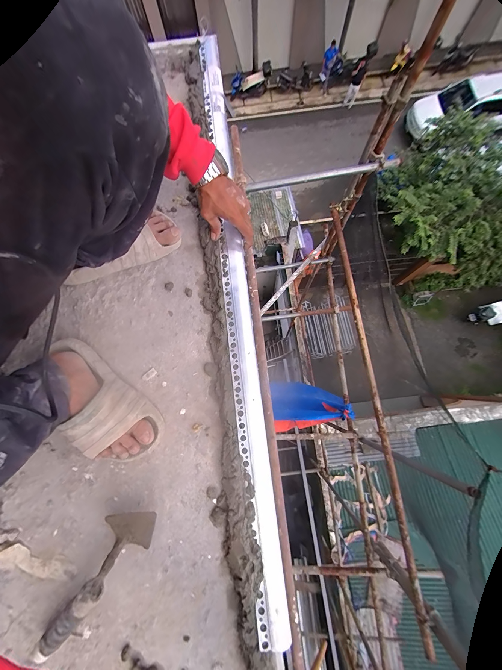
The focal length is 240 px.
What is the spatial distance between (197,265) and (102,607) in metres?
0.581

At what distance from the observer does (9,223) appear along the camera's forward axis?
0.662 feet

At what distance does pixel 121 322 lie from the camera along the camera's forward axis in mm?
466

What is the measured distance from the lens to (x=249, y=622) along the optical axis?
1.155ft

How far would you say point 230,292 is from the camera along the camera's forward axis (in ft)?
1.504

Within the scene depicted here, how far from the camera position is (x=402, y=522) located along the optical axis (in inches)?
58.87

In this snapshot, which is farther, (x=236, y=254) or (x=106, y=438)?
(x=236, y=254)

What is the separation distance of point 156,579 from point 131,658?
10.0 centimetres

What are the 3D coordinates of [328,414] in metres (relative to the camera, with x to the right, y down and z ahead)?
(0.739, 0.761, 2.304)

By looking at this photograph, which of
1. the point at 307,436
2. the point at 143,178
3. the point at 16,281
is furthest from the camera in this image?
the point at 307,436

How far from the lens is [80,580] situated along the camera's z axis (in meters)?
0.375

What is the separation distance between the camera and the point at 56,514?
1.285 ft

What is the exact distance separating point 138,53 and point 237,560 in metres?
0.569

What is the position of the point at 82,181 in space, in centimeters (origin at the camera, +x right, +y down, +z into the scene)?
(-12.3, -11.2, 17.5)

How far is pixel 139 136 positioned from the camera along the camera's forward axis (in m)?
0.172

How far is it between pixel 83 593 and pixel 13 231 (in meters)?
0.448

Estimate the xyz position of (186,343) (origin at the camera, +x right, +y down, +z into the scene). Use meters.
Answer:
(-0.121, 0.016, 0.454)

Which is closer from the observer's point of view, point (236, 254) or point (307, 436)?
point (236, 254)

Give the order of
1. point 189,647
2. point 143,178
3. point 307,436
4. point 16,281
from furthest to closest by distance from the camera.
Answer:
point 307,436, point 189,647, point 16,281, point 143,178

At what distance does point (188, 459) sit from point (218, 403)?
0.105 meters

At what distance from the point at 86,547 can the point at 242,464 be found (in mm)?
276

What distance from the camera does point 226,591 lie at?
14.72 inches
